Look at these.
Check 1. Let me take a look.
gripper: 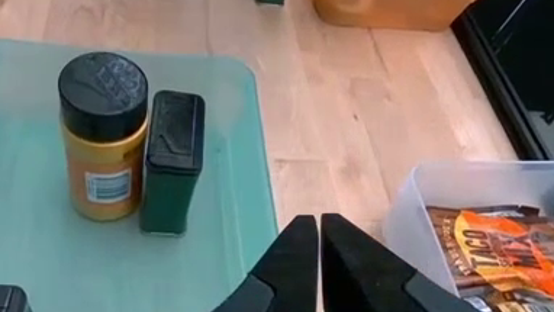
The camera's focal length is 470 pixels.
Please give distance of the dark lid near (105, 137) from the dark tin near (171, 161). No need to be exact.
about 37 millimeters

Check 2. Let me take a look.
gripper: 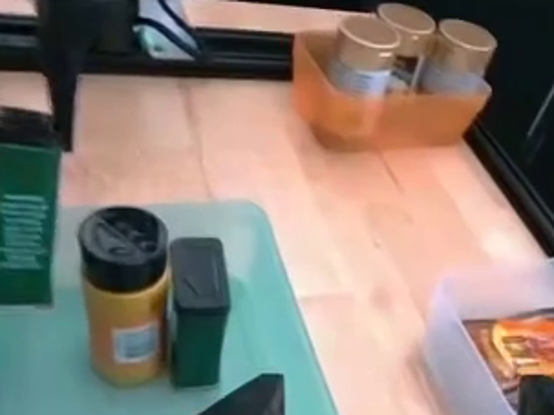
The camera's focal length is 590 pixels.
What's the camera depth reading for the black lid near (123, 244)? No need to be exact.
about 303 millimeters

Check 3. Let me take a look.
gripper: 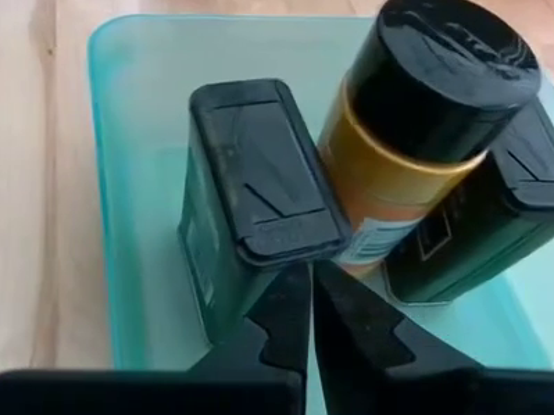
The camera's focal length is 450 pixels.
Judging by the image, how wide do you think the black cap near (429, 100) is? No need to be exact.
about 40 millimeters

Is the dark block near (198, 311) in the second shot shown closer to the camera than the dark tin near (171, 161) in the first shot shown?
no

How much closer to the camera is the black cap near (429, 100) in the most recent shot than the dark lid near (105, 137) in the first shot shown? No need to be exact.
139 millimeters

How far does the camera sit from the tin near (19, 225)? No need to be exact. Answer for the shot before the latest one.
about 252 millimeters

